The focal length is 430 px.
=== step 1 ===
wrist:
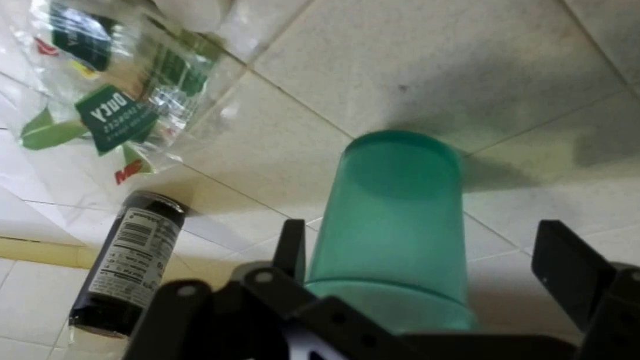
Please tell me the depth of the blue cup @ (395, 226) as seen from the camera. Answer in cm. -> About 17.0 centimetres.
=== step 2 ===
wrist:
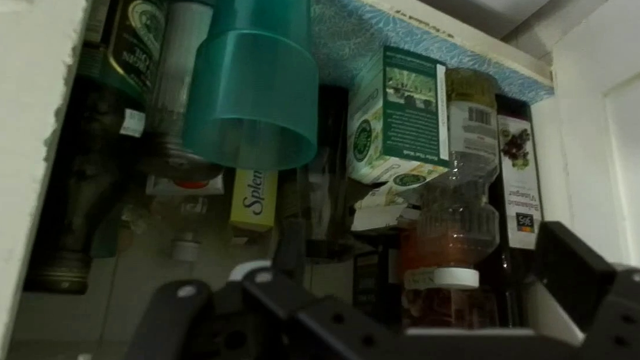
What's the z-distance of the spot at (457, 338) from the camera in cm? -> About 9.2 centimetres.
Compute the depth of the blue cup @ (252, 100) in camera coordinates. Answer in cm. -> About 25.1 centimetres.
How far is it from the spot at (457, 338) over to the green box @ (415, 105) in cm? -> About 31.5 centimetres.
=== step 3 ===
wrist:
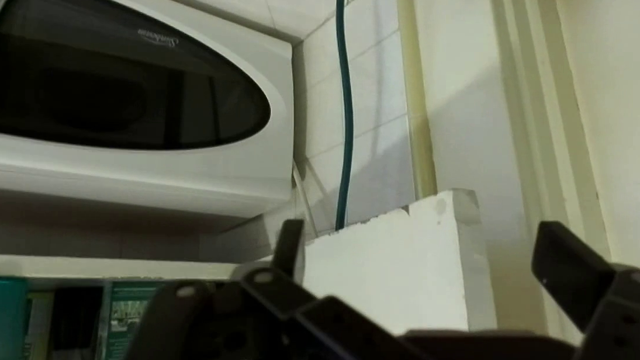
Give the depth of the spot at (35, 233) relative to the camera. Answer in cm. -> About 68.5 centimetres.
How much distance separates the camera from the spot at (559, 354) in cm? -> About 8.7 centimetres.
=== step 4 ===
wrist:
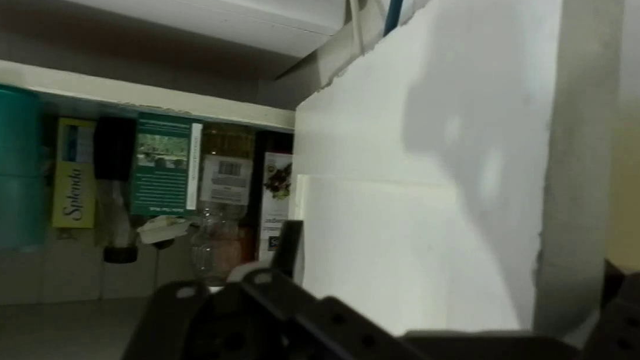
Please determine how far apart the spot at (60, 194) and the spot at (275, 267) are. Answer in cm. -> About 56.4 centimetres.
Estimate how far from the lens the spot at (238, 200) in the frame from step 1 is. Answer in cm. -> About 30.8 centimetres.
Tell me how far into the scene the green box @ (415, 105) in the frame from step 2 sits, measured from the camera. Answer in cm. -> About 38.5 centimetres.
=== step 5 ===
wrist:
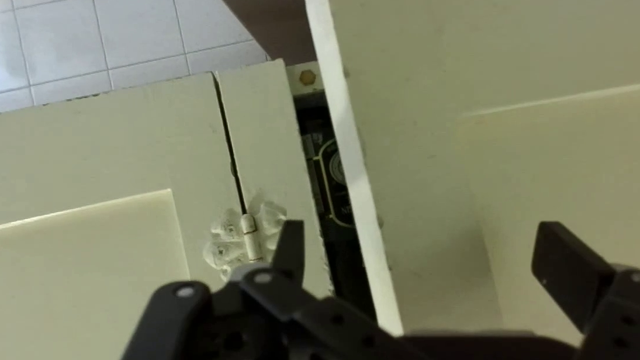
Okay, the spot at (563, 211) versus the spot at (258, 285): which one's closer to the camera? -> The spot at (258, 285).
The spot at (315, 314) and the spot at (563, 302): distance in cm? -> About 9.1 centimetres.
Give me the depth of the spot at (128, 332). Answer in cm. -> About 28.5 centimetres.
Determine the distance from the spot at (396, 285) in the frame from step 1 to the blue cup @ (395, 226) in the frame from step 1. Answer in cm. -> About 2.6 centimetres.
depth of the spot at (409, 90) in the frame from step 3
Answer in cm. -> About 47.0 centimetres.
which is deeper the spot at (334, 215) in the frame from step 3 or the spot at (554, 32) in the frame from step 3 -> The spot at (334, 215) in the frame from step 3.
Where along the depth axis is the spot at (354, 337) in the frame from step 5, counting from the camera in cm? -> About 8.4 centimetres.
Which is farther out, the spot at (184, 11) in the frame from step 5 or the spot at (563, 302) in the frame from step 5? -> The spot at (184, 11) in the frame from step 5.
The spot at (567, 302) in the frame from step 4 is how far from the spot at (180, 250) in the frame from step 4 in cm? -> About 70.4 centimetres.
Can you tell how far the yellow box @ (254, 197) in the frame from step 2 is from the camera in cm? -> About 47.4 centimetres.
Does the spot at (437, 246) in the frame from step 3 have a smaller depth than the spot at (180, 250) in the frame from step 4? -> Yes.
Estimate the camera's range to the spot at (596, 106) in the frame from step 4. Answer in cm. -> About 11.0 centimetres.
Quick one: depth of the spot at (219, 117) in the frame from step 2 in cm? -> About 25.0 centimetres.
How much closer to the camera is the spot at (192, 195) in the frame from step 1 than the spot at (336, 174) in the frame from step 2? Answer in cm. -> 12.6 centimetres.
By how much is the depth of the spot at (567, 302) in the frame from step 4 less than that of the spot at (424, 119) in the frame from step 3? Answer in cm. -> 34.3 centimetres.
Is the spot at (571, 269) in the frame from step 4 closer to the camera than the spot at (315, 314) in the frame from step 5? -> No.
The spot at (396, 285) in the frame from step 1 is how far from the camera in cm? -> About 15.4 centimetres.
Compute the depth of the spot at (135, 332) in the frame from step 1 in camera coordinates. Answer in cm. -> About 9.5 centimetres.
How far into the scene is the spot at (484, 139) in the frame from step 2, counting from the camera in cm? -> About 39.6 centimetres.
